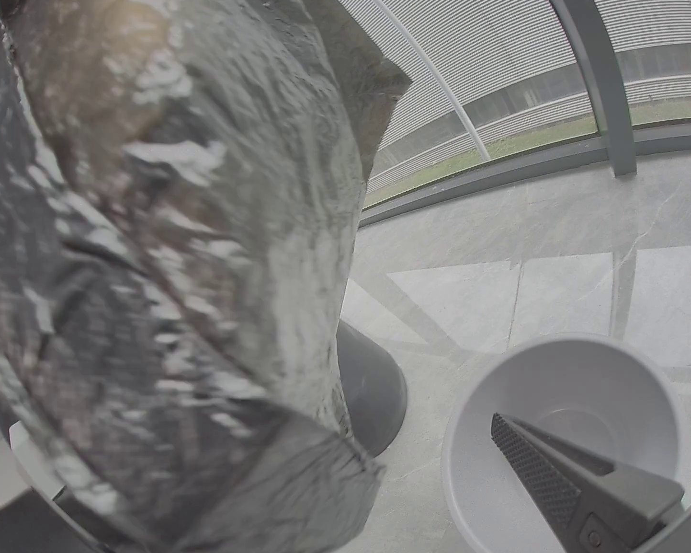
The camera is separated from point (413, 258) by 83.1 centimetres.
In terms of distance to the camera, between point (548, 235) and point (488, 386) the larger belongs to point (548, 235).
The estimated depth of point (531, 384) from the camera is 23.7 centimetres.
